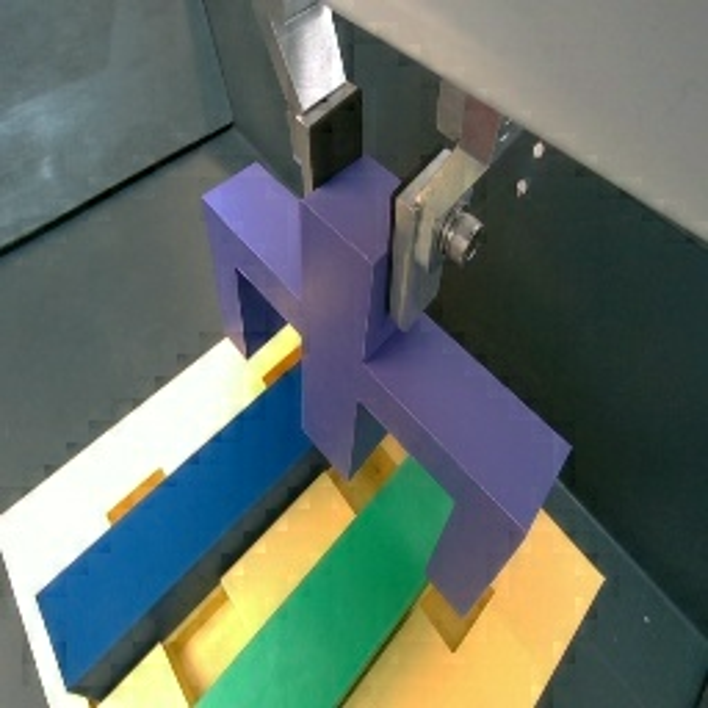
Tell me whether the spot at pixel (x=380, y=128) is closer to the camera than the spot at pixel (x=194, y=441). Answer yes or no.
No.

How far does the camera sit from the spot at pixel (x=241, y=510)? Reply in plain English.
Looks like 20.7 centimetres.

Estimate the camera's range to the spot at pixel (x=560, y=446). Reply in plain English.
I'd estimate 13.6 centimetres.

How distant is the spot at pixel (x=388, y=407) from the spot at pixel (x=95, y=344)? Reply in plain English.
They're about 29.7 centimetres apart.

